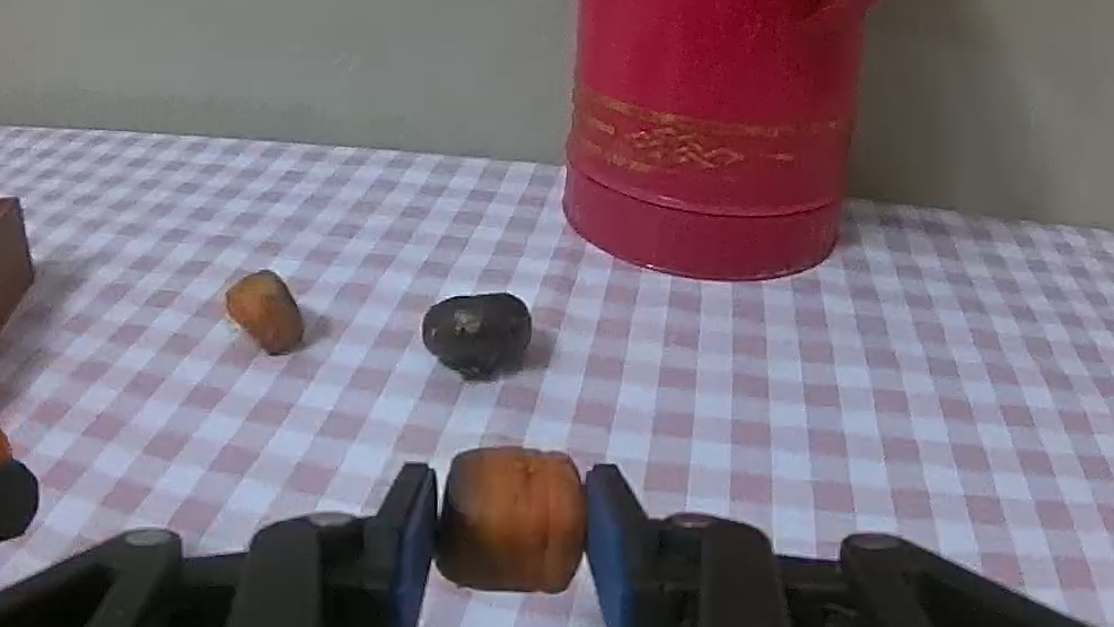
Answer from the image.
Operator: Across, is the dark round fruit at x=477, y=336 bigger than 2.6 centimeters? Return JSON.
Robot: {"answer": true}
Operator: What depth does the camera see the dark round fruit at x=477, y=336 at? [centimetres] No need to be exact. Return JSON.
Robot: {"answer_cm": 31}
